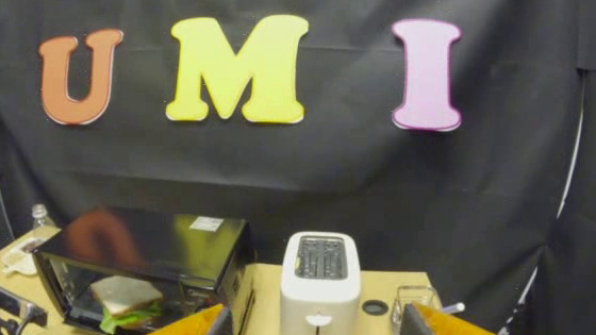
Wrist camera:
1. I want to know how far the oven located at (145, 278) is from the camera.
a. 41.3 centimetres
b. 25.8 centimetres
a
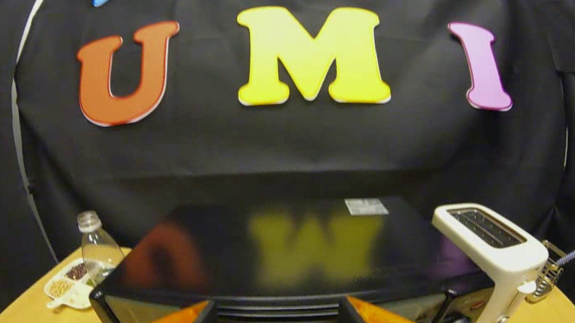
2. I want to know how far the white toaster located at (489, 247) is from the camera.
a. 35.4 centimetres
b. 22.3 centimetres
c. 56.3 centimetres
b
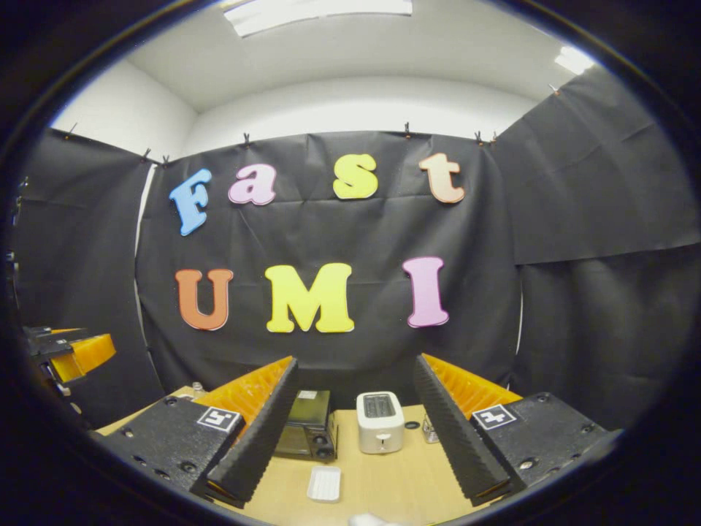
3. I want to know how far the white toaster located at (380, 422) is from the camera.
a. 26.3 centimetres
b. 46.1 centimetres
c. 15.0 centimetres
b
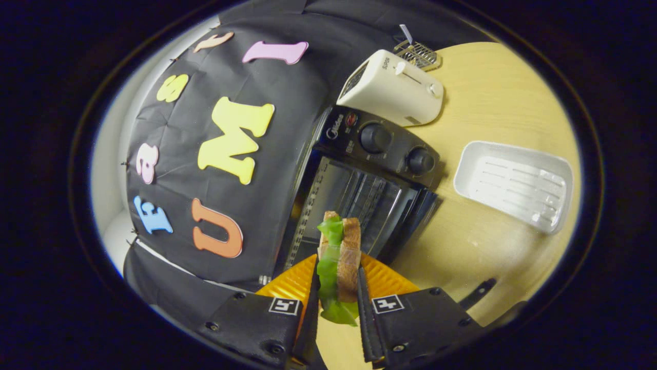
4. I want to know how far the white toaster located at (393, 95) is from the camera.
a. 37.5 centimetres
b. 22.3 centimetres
b
